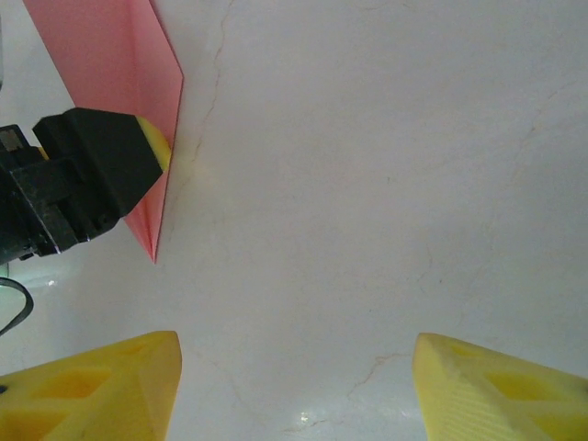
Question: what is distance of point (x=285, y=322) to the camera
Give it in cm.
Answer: 20.4

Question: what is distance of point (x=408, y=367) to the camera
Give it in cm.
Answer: 16.4

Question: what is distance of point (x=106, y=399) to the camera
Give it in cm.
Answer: 6.1

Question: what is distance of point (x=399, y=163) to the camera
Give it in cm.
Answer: 15.9

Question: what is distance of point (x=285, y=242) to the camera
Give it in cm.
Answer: 19.9

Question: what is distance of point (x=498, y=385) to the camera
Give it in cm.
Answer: 7.1

